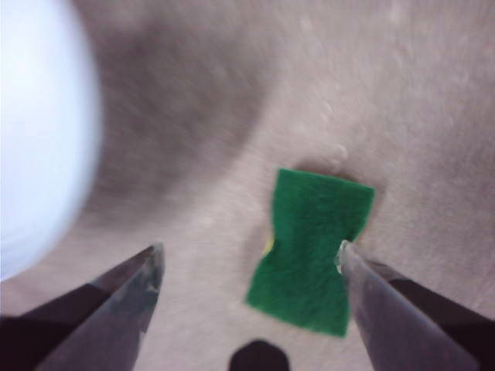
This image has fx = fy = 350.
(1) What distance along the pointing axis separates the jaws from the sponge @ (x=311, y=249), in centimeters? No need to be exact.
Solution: Close to 9 cm.
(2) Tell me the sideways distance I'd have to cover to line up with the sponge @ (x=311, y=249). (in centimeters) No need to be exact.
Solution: Approximately 4 cm right.
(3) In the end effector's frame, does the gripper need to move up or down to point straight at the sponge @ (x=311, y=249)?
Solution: It's down in the gripper's frame.
